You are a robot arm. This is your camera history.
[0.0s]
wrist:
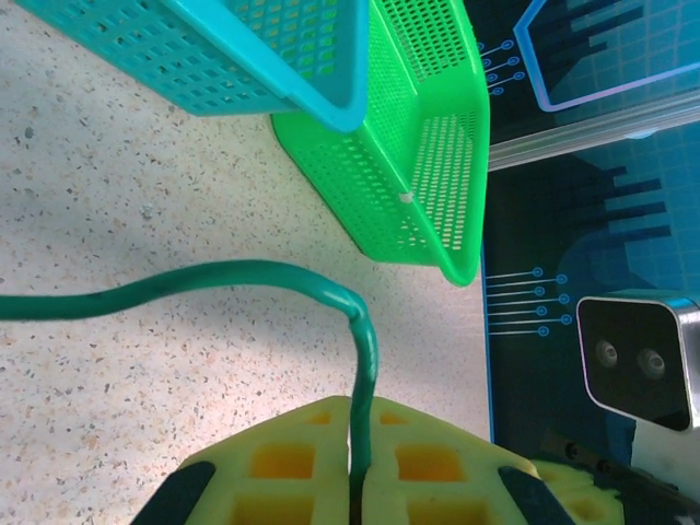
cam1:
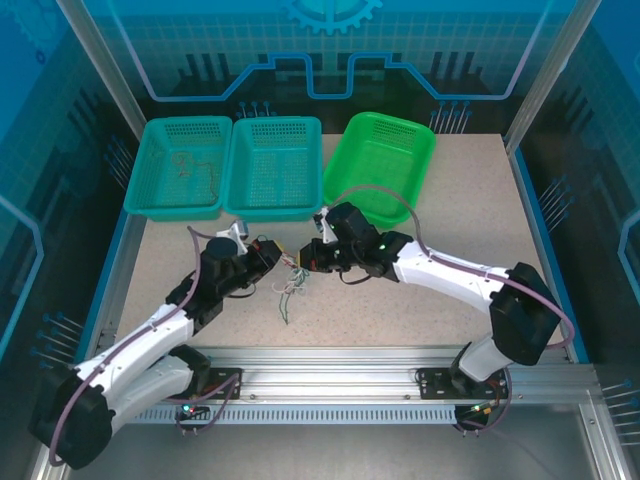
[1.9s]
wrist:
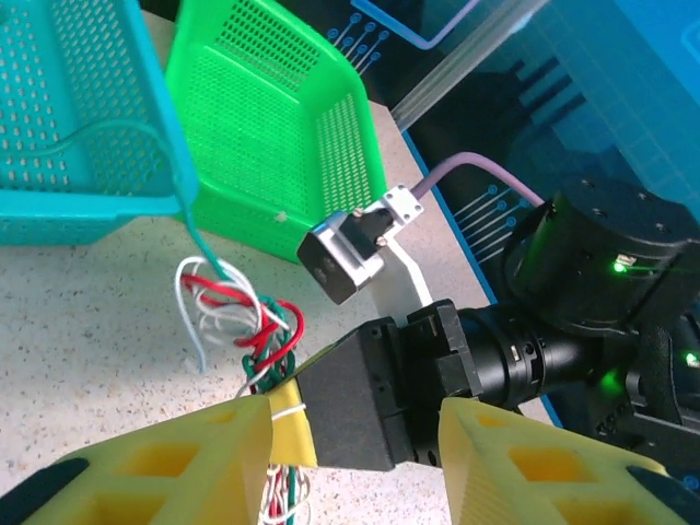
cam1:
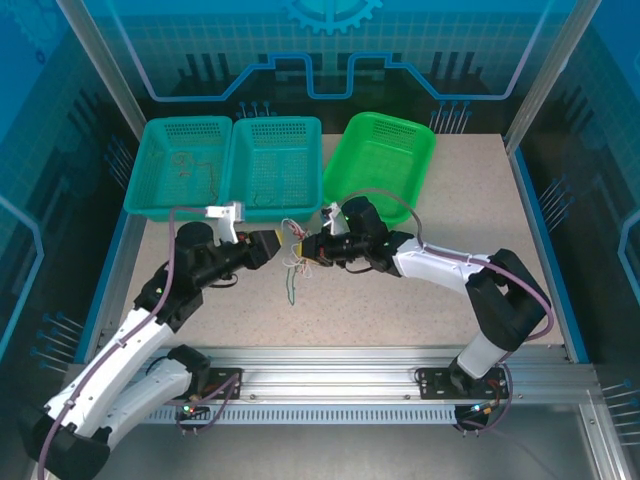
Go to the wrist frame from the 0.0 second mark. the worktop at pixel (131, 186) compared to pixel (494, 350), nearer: The worktop at pixel (131, 186)
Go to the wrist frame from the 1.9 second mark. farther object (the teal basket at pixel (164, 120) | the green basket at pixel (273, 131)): The green basket
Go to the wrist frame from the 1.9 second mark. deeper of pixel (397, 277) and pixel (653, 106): Pixel (653, 106)
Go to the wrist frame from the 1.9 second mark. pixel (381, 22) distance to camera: 70.2 centimeters
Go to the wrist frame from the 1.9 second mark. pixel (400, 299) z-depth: 21.7 centimeters
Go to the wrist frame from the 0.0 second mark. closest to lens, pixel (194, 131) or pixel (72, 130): Pixel (72, 130)
